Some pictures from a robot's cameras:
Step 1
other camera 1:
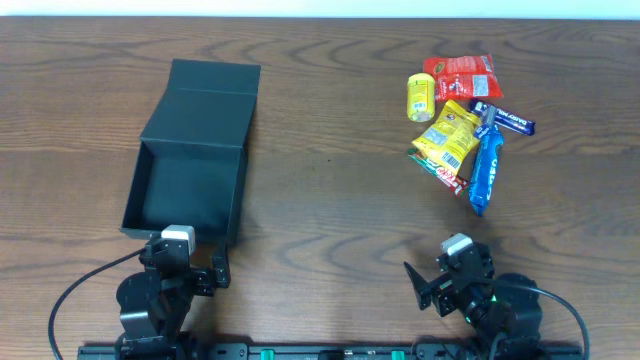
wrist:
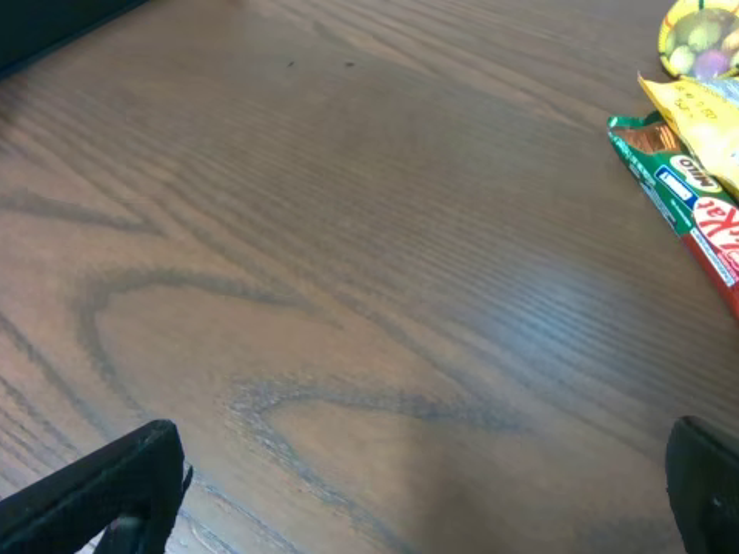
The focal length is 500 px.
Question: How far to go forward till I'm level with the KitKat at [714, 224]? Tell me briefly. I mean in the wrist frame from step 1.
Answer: Approximately 14.4 centimeters.

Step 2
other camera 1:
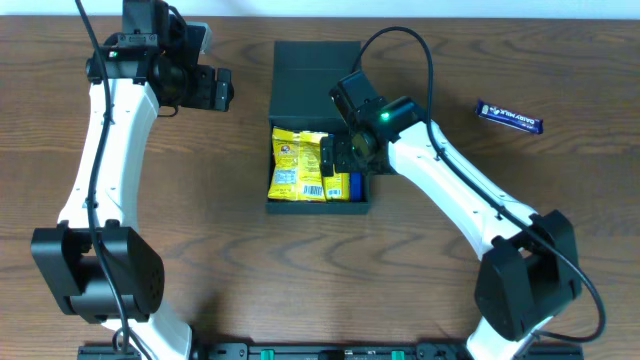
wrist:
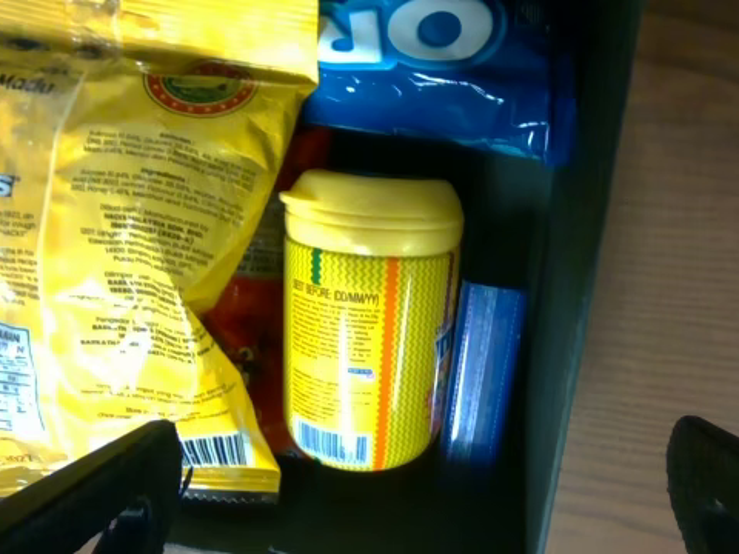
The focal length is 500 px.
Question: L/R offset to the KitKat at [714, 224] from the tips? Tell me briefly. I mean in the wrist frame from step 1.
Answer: 13.5 centimeters right or so.

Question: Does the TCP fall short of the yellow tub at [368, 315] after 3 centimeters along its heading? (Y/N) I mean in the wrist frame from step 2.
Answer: Y

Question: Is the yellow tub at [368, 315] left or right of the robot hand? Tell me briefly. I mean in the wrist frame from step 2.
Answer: Going by the photo, left.

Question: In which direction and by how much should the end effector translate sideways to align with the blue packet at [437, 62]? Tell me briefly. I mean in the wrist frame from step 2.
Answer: It's 0.5 centimeters right.

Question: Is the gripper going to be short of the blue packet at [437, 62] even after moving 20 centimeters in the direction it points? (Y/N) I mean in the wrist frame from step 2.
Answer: N

